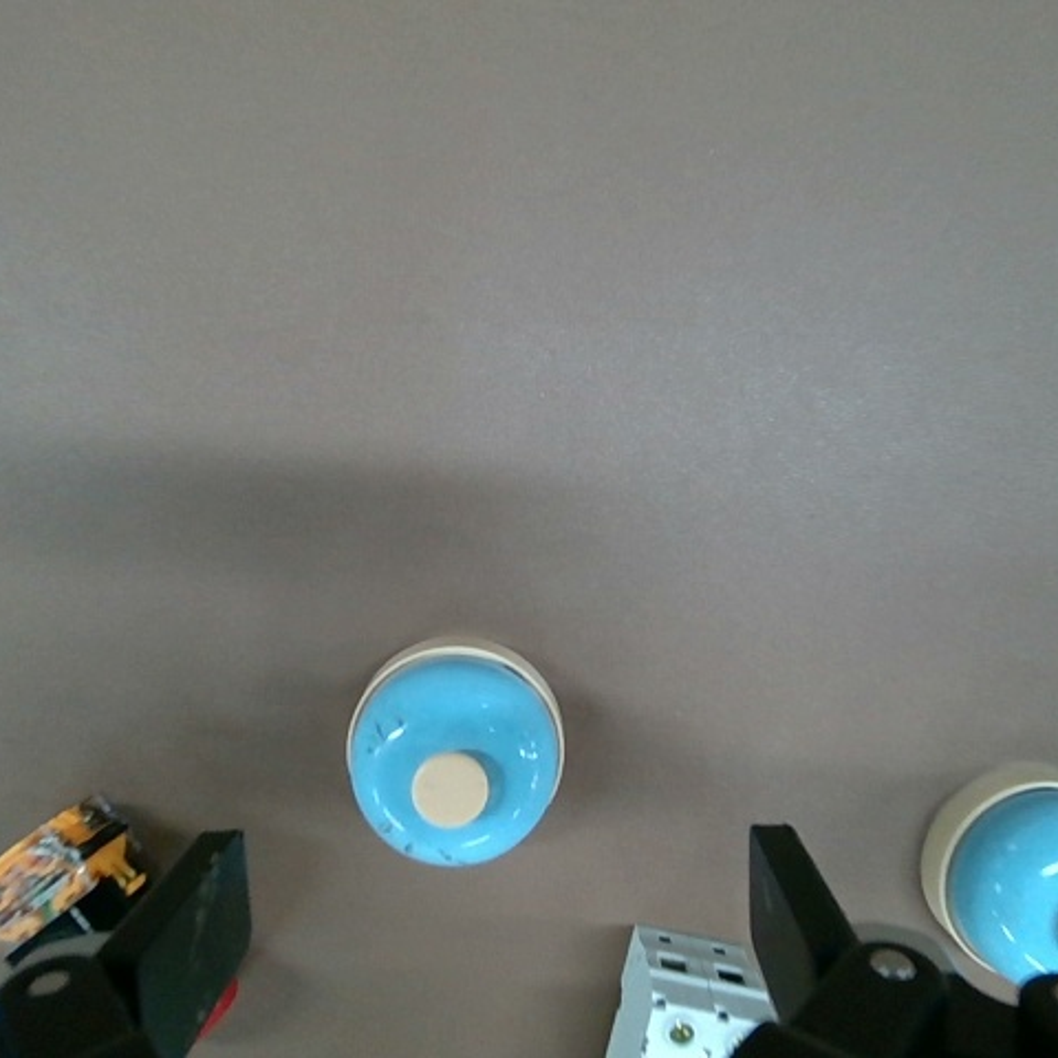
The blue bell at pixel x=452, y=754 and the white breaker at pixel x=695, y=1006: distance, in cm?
about 9.6 cm
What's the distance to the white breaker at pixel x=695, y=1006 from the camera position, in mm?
about 230 mm
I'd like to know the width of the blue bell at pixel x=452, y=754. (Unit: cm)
about 6.0 cm
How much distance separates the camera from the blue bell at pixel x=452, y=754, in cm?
about 22.4 cm
